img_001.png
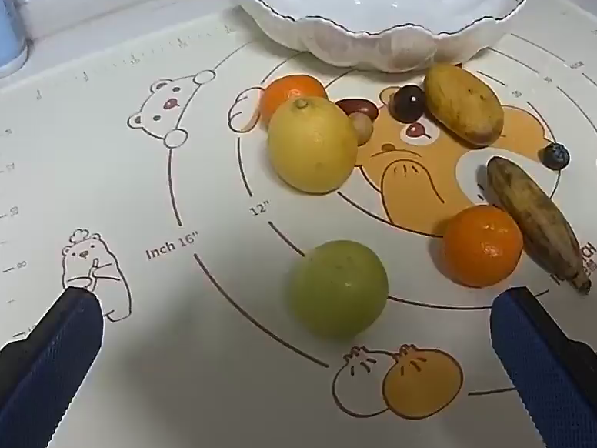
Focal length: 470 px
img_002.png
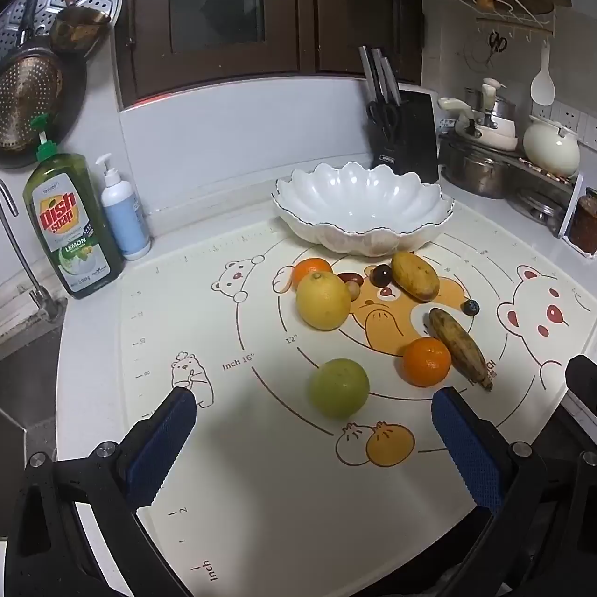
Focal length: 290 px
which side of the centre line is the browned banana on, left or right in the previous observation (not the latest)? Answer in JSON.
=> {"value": "right"}
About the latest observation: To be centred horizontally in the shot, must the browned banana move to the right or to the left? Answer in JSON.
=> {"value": "left"}
